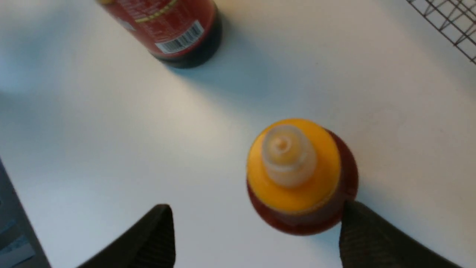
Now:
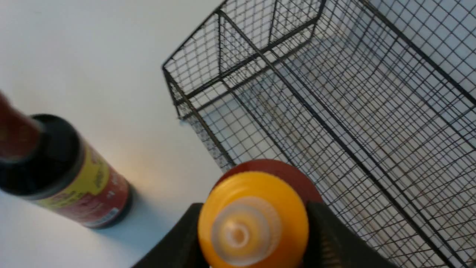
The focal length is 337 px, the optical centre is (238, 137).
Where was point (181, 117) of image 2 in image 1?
out of view
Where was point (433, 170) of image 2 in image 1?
out of view
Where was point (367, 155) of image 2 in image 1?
out of view
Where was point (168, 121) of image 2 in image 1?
out of view
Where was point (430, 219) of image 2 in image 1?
out of view
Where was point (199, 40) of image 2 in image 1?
out of view
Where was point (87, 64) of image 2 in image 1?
out of view
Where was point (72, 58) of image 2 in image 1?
out of view
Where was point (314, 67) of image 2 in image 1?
out of view
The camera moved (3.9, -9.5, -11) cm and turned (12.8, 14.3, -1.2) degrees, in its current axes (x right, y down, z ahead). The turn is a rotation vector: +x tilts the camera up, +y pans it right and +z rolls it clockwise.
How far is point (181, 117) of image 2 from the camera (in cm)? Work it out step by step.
Same point in image 1: out of view, so can't triangulate
Depth ~ 46.1 cm
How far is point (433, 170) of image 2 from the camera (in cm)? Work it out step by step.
Same point in image 1: out of view, so can't triangulate
Depth ~ 45.2 cm
